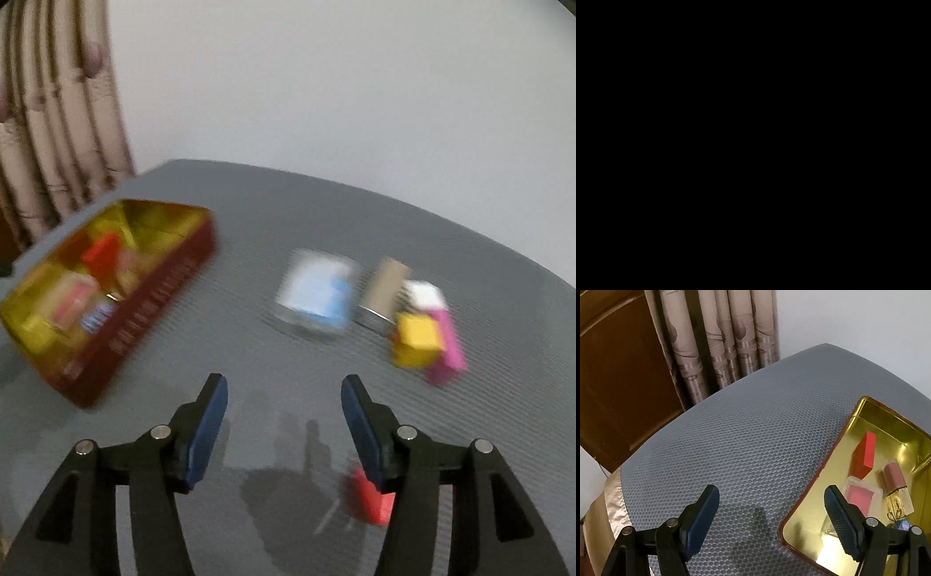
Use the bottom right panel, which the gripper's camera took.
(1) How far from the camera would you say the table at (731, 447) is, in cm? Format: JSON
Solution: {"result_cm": 25.1}
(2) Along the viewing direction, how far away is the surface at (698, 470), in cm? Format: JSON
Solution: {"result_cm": 23.2}
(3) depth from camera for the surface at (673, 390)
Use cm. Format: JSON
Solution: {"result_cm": 55.1}
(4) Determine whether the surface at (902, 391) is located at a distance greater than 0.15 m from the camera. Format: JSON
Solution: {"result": true}
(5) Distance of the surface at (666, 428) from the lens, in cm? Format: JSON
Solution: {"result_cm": 29.6}
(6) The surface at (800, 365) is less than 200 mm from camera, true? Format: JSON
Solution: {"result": false}
